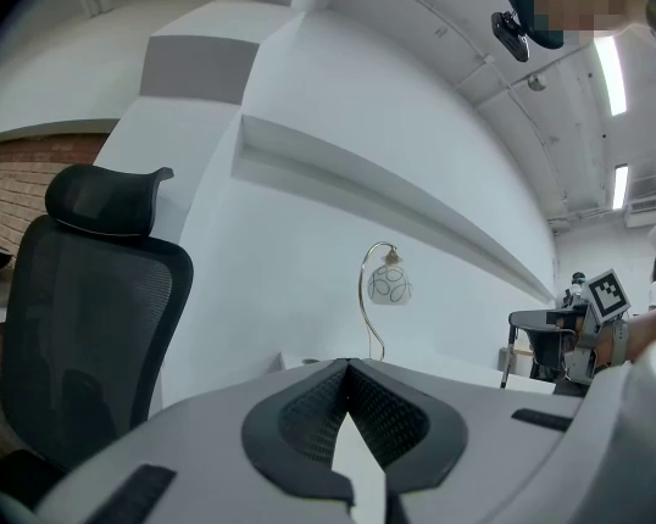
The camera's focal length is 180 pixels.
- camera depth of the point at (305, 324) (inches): 25.5
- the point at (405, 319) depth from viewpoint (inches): 31.6
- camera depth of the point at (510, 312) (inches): 50.5
